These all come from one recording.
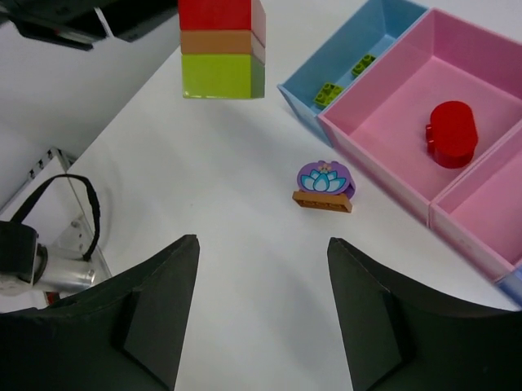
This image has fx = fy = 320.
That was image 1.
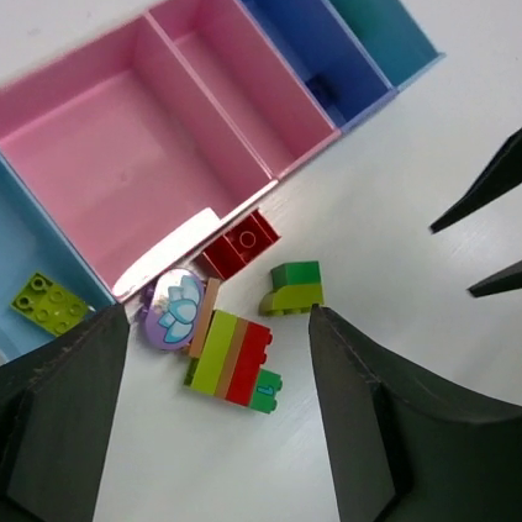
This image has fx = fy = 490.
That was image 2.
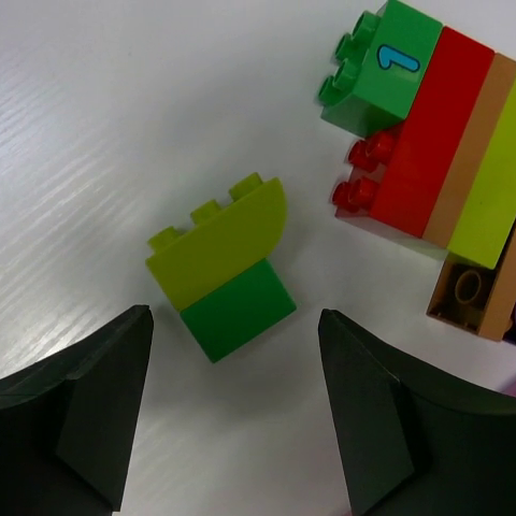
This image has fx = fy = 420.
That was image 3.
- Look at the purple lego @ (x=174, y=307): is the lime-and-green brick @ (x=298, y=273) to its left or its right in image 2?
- right
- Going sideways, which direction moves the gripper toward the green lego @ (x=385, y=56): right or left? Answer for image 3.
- right
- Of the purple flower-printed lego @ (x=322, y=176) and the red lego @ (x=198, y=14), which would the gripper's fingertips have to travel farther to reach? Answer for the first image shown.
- the purple flower-printed lego
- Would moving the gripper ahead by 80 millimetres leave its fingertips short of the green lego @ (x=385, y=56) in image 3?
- no
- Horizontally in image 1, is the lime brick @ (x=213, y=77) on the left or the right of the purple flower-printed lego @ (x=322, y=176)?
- left
